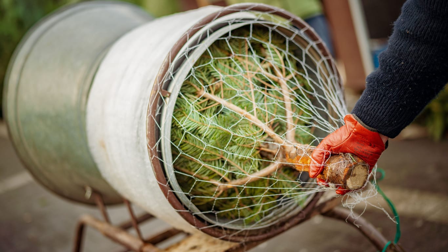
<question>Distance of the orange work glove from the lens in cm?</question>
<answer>81.7 centimeters</answer>
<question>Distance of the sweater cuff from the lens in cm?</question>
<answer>79.7 centimeters</answer>
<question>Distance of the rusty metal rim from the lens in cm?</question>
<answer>87.1 centimeters</answer>
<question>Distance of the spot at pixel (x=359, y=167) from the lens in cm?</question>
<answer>82.1 centimeters</answer>
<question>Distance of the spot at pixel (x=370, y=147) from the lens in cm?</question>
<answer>81.9 centimeters</answer>
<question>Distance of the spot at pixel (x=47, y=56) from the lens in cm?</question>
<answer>129.7 centimeters</answer>
